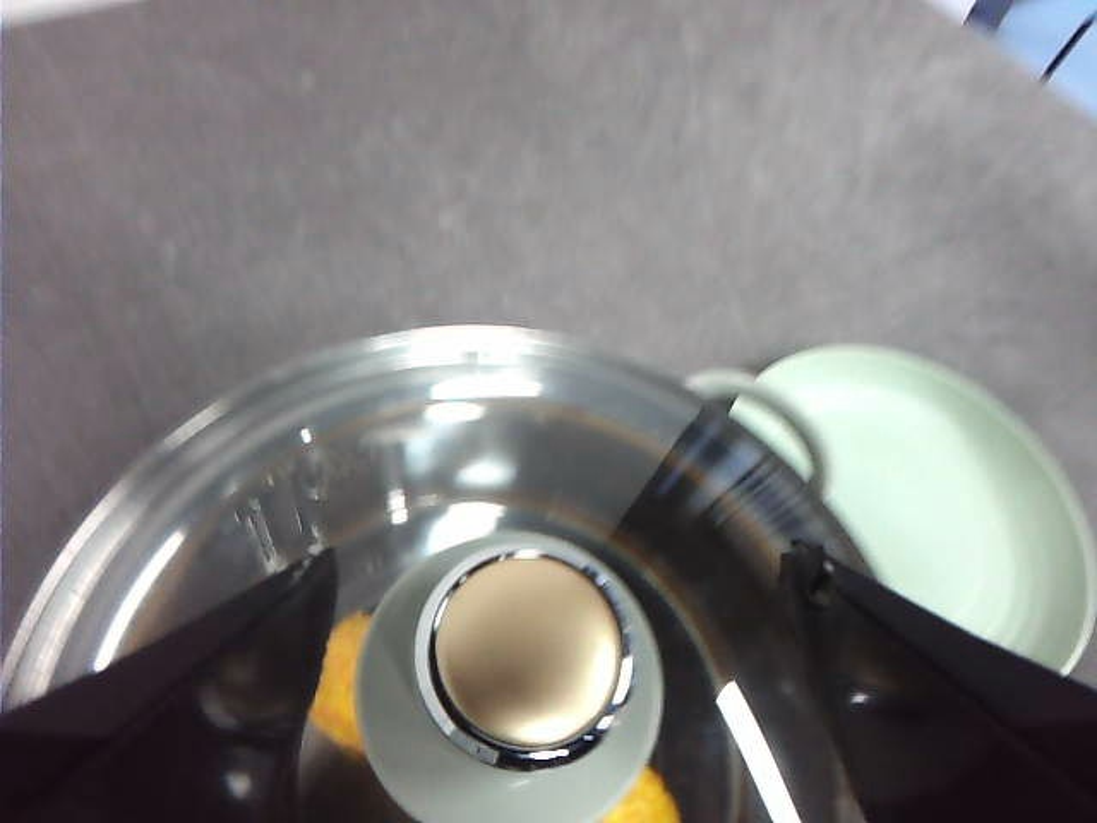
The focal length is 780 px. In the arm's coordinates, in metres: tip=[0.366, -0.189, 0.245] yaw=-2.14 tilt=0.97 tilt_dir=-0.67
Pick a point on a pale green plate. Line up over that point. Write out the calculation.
Pale green plate: pixel (962, 513)
Going straight down, the gripper lands at: (535, 642)
Offset right in the picture: about 0.256 m
Offset up in the picture: about 0.145 m
Picture right, in the arm's axes = (cos(yaw), sin(yaw)) = (cos(-2.14), sin(-2.14)) = (-0.539, -0.842)
Picture up, in the arm's axes = (-sin(yaw), cos(yaw)) = (0.842, -0.539)
Move = offset right * picture right + offset up * picture up = 0.256 * (-0.539, -0.842) + 0.145 * (0.842, -0.539) = (-0.016, -0.294) m
New position = tip + move = (0.366, -0.189) + (-0.016, -0.294) = (0.350, -0.483) m
Length of the move = sqrt((-0.016)^2 + (-0.294)^2) = 0.294 m
Lined up before moving (within 0.02 m)? 0.294 >= 0.02, so no
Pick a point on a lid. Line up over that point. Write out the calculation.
Lid: pixel (623, 630)
Going straight down, the gripper lands at: (535, 642)
Offset right in the picture: about 0.020 m
Offset up in the picture: about 0.004 m
Picture right, in the arm's axes = (cos(yaw), sin(yaw)) = (cos(-2.14), sin(-2.14)) = (-0.539, -0.842)
Picture up, in the arm's axes = (-sin(yaw), cos(yaw)) = (0.842, -0.539)
Move = offset right * picture right + offset up * picture up = 0.020 * (-0.539, -0.842) + 0.004 * (0.842, -0.539) = (-0.007, -0.019) m
New position = tip + move = (0.366, -0.189) + (-0.007, -0.019) = (0.359, -0.208) m
Length of the move = sqrt((-0.007)^2 + (-0.019)^2) = 0.02025 m
Lined up before moving (within 0.02 m)? 0.02025 >= 0.02, so no
